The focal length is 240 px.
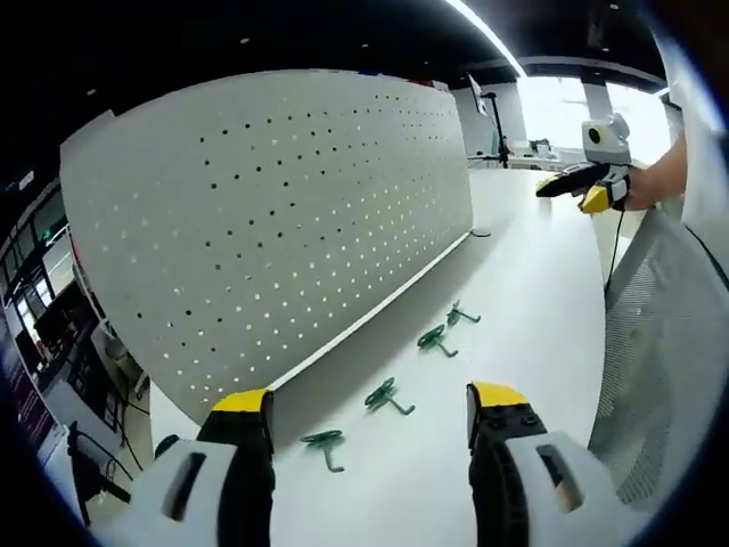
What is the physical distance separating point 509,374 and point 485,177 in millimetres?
1484

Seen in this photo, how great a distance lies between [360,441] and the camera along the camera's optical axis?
0.663ft

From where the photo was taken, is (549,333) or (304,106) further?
(549,333)

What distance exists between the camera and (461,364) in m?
0.260

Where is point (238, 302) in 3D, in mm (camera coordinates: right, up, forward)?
(-139, -26, 231)

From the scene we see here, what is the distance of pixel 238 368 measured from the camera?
24.2 centimetres

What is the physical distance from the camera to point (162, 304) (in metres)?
0.170

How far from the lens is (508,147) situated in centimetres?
330.3

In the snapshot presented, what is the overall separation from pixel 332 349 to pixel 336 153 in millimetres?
267

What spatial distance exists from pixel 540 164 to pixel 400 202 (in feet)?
11.990

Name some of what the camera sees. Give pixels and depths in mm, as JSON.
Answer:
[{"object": "white table", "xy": [523, 296], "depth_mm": 330}, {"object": "tall white pegboard", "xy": [285, 215], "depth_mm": 249}]

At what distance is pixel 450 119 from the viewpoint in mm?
438

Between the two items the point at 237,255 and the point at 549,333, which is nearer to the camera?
the point at 237,255

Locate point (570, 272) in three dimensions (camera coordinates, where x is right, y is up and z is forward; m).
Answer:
(0.386, 0.010, 0.339)

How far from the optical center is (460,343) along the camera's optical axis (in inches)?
11.35

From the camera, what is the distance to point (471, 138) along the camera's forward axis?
435.6 cm

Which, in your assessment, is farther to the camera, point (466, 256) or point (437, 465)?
point (466, 256)

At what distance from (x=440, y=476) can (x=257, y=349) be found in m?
0.239
